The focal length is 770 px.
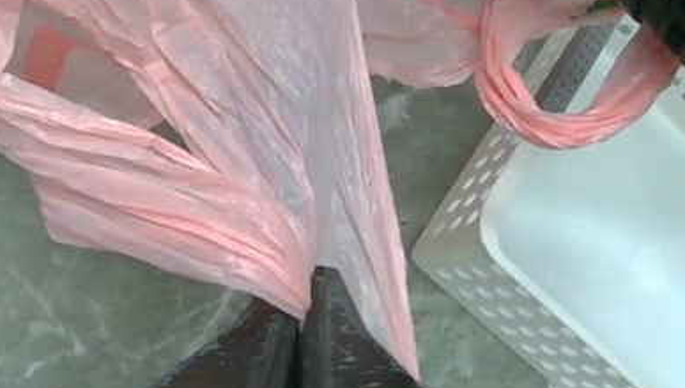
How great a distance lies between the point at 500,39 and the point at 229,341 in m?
0.169

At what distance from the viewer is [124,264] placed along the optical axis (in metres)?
0.330

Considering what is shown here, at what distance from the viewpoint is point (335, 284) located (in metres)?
0.129

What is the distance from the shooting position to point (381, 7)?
252mm

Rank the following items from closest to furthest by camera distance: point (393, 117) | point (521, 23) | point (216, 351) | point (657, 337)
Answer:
point (216, 351) < point (521, 23) < point (393, 117) < point (657, 337)

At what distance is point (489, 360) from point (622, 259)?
0.362 feet

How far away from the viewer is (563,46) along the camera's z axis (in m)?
0.363

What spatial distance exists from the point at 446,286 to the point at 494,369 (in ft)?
0.182

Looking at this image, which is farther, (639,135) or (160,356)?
(639,135)

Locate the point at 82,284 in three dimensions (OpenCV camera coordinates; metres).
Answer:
(-0.109, 0.038, 0.321)

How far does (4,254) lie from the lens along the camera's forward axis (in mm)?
310

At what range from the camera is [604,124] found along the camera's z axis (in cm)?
21.3

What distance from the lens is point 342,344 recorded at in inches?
3.95

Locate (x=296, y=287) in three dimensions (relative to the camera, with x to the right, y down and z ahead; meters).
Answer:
(-0.008, 0.016, 0.129)

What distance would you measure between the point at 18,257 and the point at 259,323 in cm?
23.6

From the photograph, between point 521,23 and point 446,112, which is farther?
point 446,112

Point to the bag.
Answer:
[179, 27]

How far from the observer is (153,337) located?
0.330 m
